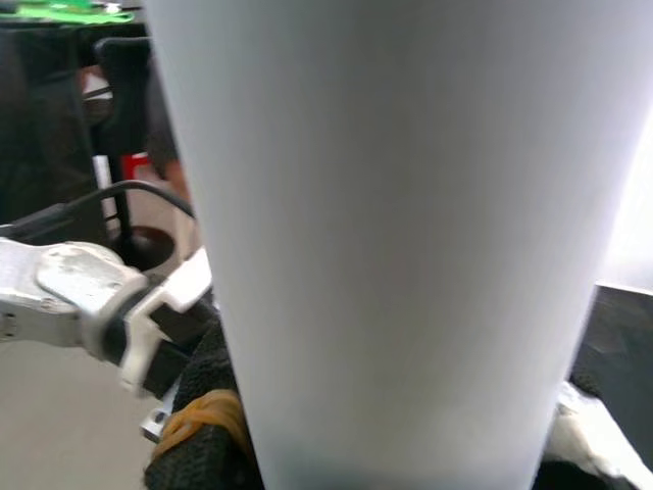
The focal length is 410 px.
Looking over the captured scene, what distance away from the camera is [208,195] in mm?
55

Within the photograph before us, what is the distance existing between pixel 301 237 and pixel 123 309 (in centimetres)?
21.1

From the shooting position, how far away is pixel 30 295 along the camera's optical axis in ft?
0.741

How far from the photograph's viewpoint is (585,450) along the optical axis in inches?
2.99

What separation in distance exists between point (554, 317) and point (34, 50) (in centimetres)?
121.6

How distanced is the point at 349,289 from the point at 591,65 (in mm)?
36

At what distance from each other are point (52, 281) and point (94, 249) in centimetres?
3.2

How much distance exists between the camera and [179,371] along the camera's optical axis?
20.4 centimetres

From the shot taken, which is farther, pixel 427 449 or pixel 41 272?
pixel 41 272

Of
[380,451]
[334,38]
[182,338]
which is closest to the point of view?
[334,38]

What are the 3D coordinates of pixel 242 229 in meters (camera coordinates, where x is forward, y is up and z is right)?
(0.053, 0.002, -0.011)

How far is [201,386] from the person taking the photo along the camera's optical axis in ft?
0.265

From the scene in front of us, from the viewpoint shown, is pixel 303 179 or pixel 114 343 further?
pixel 114 343

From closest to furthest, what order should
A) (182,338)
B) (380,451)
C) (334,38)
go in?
(334,38), (380,451), (182,338)

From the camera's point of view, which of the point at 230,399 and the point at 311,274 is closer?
the point at 311,274

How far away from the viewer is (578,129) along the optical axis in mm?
45

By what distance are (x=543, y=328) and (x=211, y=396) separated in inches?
2.29

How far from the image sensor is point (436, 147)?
44mm

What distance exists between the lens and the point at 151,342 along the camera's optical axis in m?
0.210

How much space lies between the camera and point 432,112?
4.3 cm

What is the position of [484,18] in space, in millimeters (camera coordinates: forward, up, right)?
(39, 21, 15)

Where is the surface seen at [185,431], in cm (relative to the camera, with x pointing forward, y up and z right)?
(7.0, -3.3, -2.5)
